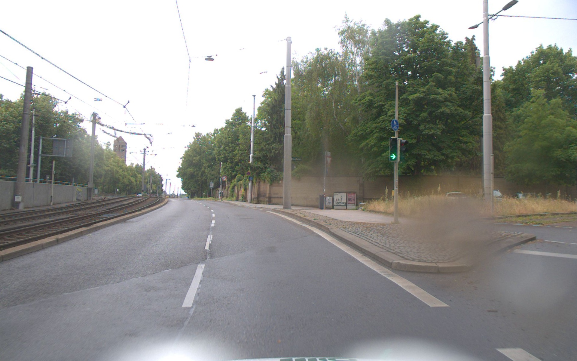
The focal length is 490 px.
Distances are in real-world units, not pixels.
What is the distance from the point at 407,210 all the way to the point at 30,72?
73.1ft

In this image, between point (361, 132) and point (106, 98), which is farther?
point (361, 132)

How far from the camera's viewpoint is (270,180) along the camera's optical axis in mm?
46108

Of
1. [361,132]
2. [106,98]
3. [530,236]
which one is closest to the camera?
[530,236]

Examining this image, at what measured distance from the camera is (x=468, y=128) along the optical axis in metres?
38.2

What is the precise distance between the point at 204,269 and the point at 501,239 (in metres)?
6.74

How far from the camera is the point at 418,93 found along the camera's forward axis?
3630 centimetres

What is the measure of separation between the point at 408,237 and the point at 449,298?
4758 millimetres

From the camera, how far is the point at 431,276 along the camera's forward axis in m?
7.62

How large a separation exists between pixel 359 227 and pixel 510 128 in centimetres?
4467

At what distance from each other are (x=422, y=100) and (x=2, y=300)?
34155 millimetres

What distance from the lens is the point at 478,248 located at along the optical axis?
9.64 m

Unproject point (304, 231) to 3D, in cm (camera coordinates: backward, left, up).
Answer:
(-1384, -33, -148)

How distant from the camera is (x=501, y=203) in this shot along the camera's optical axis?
21.6m

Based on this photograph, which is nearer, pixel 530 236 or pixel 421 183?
pixel 530 236

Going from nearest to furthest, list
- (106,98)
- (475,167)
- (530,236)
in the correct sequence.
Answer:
(530,236) < (106,98) < (475,167)

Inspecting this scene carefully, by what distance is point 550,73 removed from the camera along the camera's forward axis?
58200 millimetres

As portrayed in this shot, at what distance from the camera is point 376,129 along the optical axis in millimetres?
39311

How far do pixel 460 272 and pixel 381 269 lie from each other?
4.14 ft

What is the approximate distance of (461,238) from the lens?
10948 millimetres

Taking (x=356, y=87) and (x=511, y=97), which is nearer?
(x=356, y=87)

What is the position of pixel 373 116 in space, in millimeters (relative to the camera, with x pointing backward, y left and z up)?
(-40505, -6718, 4862)

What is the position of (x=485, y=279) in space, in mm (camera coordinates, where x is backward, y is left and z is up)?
(-7550, -2990, -1508)
